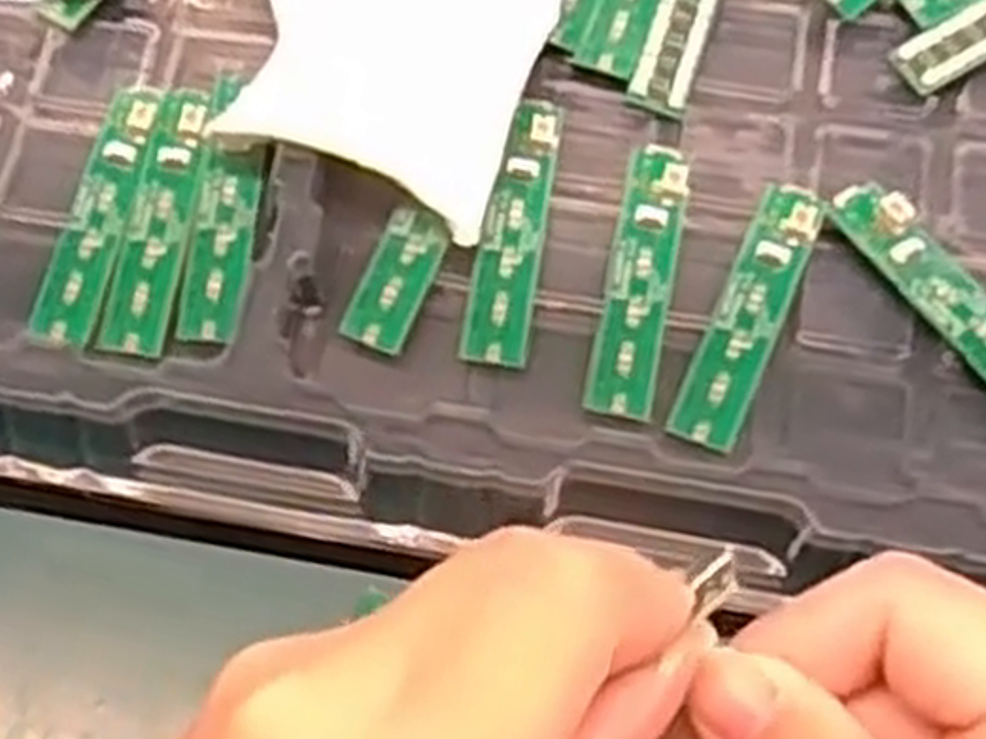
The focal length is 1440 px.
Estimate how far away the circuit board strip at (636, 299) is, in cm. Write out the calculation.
Opposite edges: (662, 145), (615, 417)
True size ≈ 7.6 cm
Size in pixels = √((662 - 615)² + (417 - 145)²) = 276 px
Distance = focal length × true size / size in pixels = 1440 × 7.6 / 276 = 39.7 cm
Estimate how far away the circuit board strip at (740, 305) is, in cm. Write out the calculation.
Opposite edges: (800, 187), (696, 445)
True size ≈ 7.5 cm
Size in pixels = √((800 - 696)² + (445 - 187)²) = 278 px
Distance = focal length × true size / size in pixels = 1440 × 7.5 / 278 = 38.8 cm
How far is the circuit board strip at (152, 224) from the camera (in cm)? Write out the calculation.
Opposite edges: (193, 92), (127, 355)
True size ≈ 7.6 cm
Size in pixels = √((193 - 127)² + (355 - 92)²) = 271 px
Distance = focal length × true size / size in pixels = 1440 × 7.6 / 271 = 40.4 cm
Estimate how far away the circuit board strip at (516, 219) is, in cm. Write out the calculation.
Opposite edges: (531, 101), (490, 367)
True size ≈ 7.5 cm
Size in pixels = √((531 - 490)² + (367 - 101)²) = 269 px
Distance = focal length × true size / size in pixels = 1440 × 7.5 / 269 = 40.1 cm
